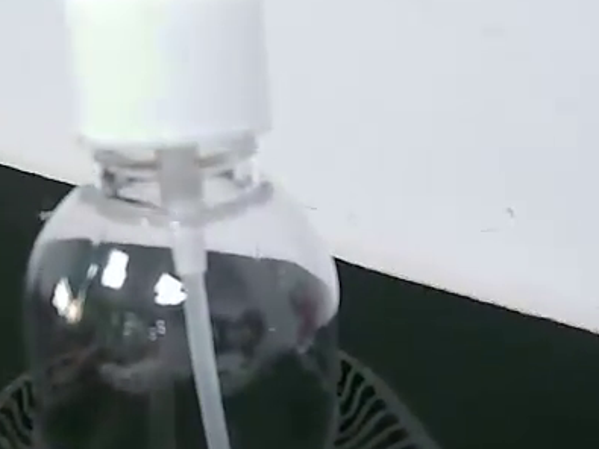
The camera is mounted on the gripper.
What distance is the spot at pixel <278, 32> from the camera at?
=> About 0.261 meters
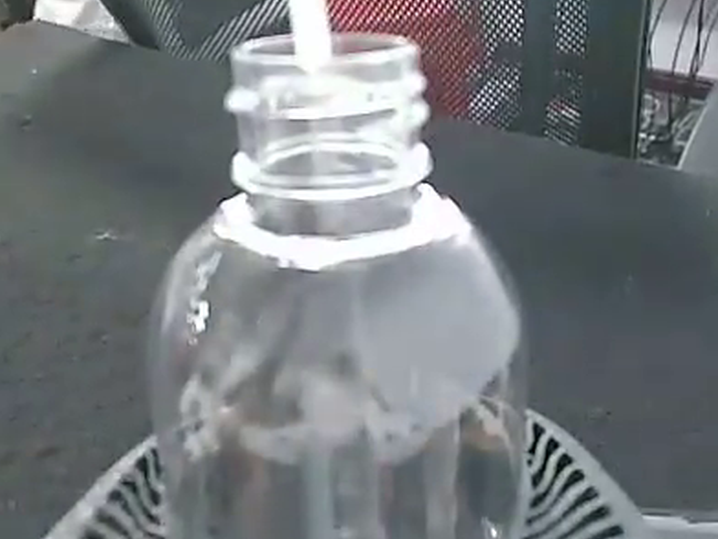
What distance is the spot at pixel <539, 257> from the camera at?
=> About 0.438 meters
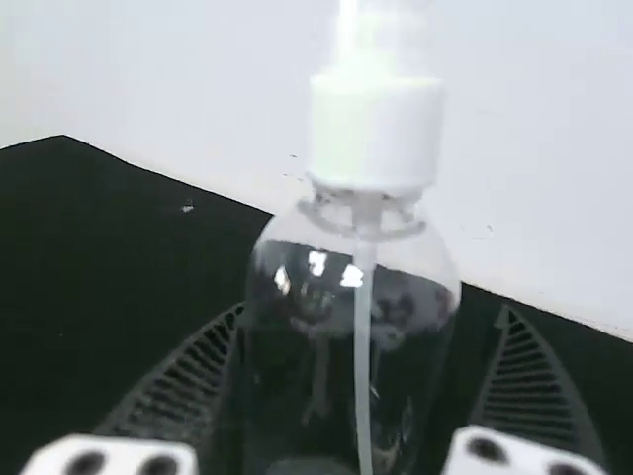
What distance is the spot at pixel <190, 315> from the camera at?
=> About 0.201 meters
